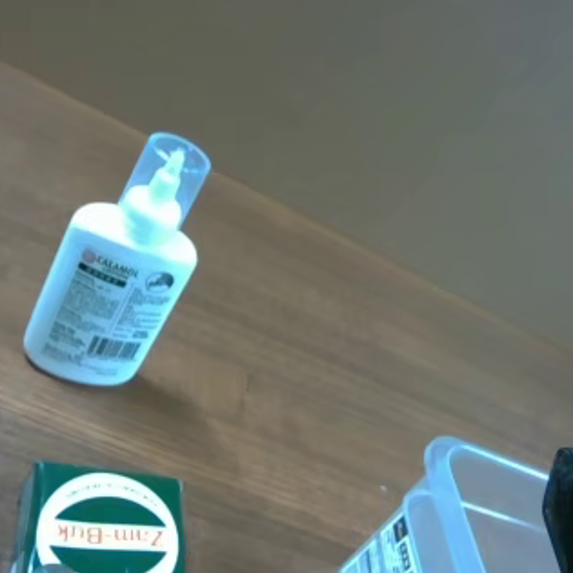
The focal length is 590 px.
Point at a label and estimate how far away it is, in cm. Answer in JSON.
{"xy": [120, 295], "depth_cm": 28.1}
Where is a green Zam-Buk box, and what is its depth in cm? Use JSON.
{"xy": [100, 521], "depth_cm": 23.3}
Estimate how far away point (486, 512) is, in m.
0.268
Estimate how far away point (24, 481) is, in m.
0.259
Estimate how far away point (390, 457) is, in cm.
40.0
